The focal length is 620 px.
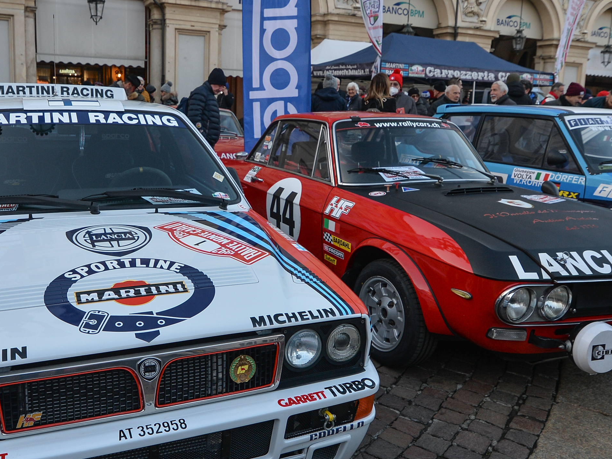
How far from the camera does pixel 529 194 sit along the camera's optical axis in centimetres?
478

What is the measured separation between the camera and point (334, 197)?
462 cm

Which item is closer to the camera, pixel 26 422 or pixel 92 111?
pixel 26 422

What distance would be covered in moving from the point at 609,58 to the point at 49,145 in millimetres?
26262

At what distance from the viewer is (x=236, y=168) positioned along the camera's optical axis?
6.07 m

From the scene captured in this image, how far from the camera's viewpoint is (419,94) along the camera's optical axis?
14.5 metres

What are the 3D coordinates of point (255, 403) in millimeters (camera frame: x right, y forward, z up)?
(-180, 2143, -605)

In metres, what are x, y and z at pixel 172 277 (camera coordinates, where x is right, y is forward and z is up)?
(-0.50, 2.27, -0.18)

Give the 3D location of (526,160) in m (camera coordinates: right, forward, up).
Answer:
(2.18, 6.39, 0.69)

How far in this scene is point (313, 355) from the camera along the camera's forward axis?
2.32 metres

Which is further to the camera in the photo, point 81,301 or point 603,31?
point 603,31

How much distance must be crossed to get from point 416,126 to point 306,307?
3217mm

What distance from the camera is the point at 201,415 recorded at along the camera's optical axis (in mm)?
2045

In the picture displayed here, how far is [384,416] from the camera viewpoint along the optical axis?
139 inches

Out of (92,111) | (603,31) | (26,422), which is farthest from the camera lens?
(603,31)

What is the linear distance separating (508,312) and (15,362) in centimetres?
257

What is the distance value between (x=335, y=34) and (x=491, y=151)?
1325 centimetres

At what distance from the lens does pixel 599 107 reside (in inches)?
329

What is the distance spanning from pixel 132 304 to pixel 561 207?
11.0ft

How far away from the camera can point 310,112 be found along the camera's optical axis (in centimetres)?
627

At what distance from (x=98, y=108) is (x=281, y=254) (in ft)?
4.83

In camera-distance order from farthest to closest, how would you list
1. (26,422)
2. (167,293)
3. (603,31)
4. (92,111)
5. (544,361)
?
(603,31)
(544,361)
(92,111)
(167,293)
(26,422)

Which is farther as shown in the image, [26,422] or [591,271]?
[591,271]
